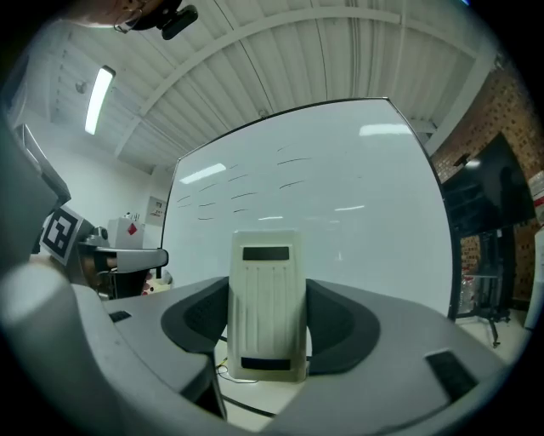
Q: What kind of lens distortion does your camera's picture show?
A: Strong fisheye distortion, with dark corners.
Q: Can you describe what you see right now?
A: My gripper is holding a pale, ribbed rectangular object with two dark patches in front of a large whiteboard with some short dark strokes on it, in a room with a white ribbed ceiling.
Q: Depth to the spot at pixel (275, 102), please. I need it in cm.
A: 126.4
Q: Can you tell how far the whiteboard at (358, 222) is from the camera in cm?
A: 29.0
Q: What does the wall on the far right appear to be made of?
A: It looks like it's made of brick.
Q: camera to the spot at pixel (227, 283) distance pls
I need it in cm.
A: 8.0
